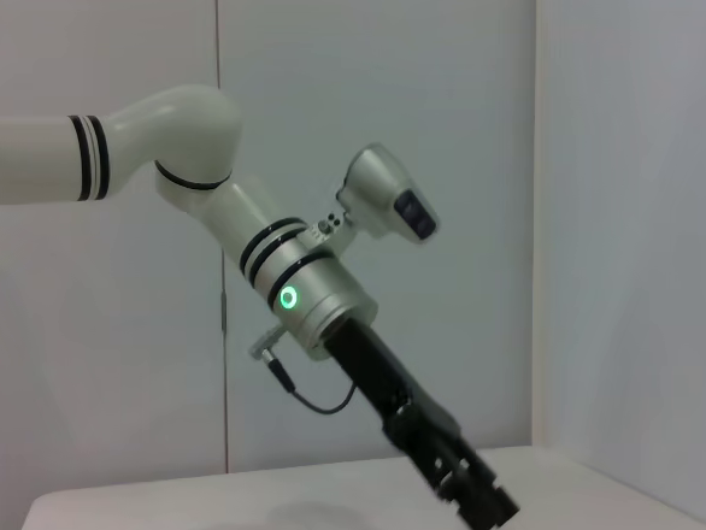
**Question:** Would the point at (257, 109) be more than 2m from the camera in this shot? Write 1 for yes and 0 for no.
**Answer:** 0

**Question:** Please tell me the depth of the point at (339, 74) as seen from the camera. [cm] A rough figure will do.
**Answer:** 81cm.

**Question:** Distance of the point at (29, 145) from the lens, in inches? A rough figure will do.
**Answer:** 17in.

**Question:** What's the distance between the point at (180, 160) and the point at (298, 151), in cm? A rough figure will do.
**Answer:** 31cm.

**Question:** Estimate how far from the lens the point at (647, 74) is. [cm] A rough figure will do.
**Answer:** 70cm.

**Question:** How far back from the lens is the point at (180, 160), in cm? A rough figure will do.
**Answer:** 51cm.

